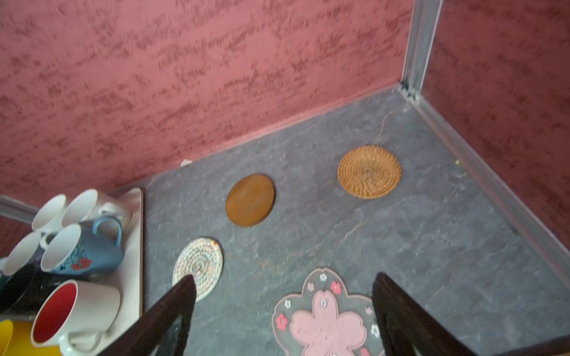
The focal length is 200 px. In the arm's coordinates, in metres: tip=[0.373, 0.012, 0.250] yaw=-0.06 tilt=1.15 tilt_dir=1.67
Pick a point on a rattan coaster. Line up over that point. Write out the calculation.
Rattan coaster: at (369, 171)
Going straight down, the gripper lands at: (337, 318)
Offset right in the image: about 0.095 m
Offset up in the image: about 0.206 m
Image right, in the arm's axes = (cos(yaw), sin(yaw)) = (cos(-0.06), sin(-0.06)) = (0.998, -0.060)
Image up, in the arm's axes = (-sin(yaw), cos(yaw)) = (0.060, 0.998)
Move = offset right * image right + offset up * image up = 0.095 * (0.998, -0.060) + 0.206 * (0.060, 0.998) = (0.107, 0.200) m
New position = tip + move = (0.373, 0.012) + (0.107, 0.200) = (0.480, 0.212) m
Length of the move = sqrt(0.107^2 + 0.200^2) = 0.227 m
Lined up already (within 0.02 m)? 0.227 >= 0.02, so no
